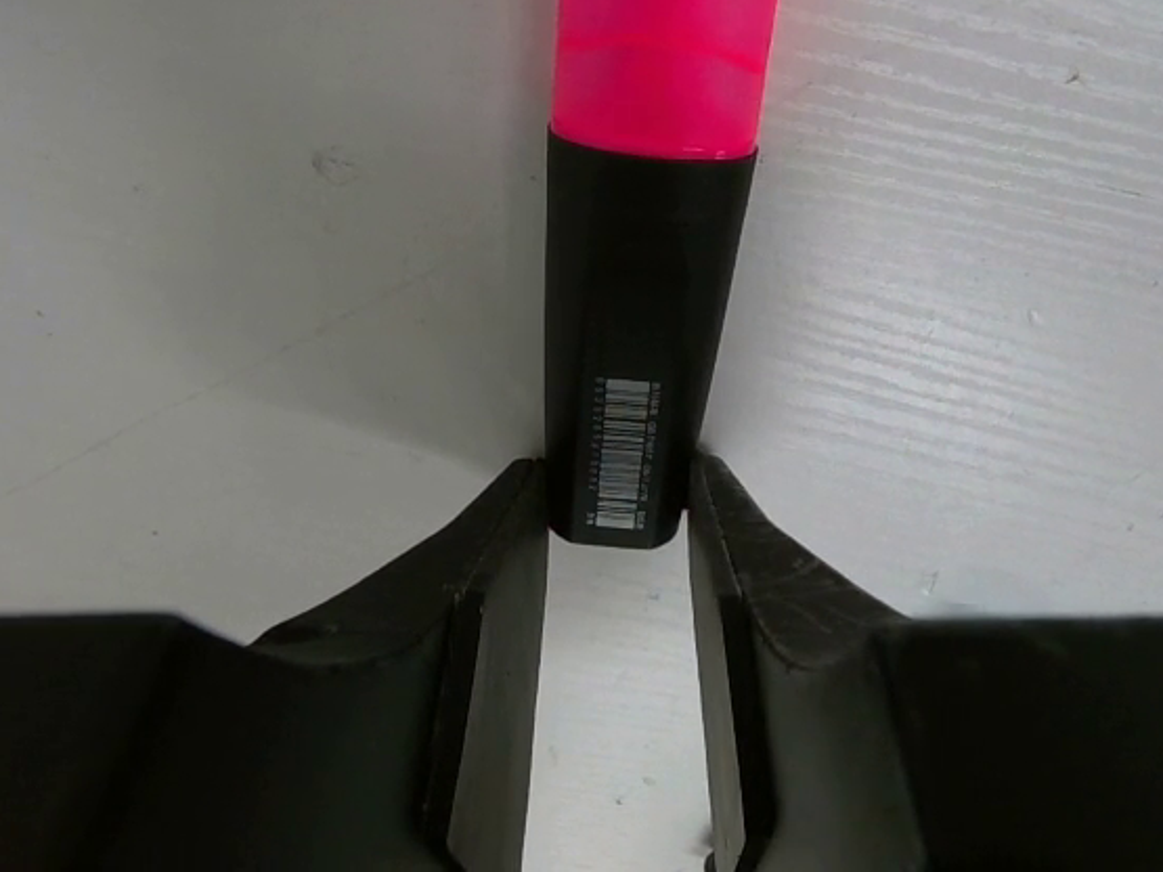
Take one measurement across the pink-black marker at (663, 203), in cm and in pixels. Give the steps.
Physical size ~ 2.6 cm
Endpoints: (550, 196), (744, 209)
Size in the image = sqrt((744 - 550)**2 + (209 - 196)**2) = 194 px
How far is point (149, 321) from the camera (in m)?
0.133
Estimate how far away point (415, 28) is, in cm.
10.8
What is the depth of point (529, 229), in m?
0.123
